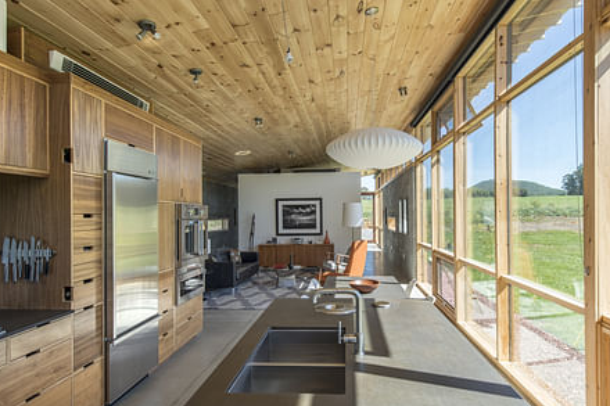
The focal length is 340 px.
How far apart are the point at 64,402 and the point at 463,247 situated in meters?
3.73

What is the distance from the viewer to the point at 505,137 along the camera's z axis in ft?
9.31

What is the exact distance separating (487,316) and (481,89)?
89.6 inches

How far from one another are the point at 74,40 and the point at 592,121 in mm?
3591

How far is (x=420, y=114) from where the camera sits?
17.9 ft

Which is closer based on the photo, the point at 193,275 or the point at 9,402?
the point at 9,402

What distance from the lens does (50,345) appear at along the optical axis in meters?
2.21

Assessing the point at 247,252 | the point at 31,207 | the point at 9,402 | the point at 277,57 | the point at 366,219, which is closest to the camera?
the point at 9,402

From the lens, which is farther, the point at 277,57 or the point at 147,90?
the point at 147,90

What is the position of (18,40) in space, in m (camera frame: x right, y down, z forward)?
(-1.69, -0.97, 2.38)

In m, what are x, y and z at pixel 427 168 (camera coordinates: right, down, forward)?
(2.09, -0.57, 5.54)

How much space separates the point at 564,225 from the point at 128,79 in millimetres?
4019

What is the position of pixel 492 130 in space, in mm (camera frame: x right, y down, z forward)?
(1772, -671, 3025)

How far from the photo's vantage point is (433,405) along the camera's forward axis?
3.33 ft

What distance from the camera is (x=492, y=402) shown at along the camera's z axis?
993 mm

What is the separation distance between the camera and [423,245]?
560 centimetres

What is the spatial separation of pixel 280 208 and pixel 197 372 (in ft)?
21.1

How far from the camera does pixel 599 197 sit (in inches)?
62.3

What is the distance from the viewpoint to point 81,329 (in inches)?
96.0

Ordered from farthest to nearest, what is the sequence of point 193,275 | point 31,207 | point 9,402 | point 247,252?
point 247,252 > point 193,275 > point 31,207 > point 9,402

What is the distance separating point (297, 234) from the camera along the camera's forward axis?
9.41m

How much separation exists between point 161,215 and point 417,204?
4191mm

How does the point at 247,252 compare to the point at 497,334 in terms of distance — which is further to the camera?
the point at 247,252
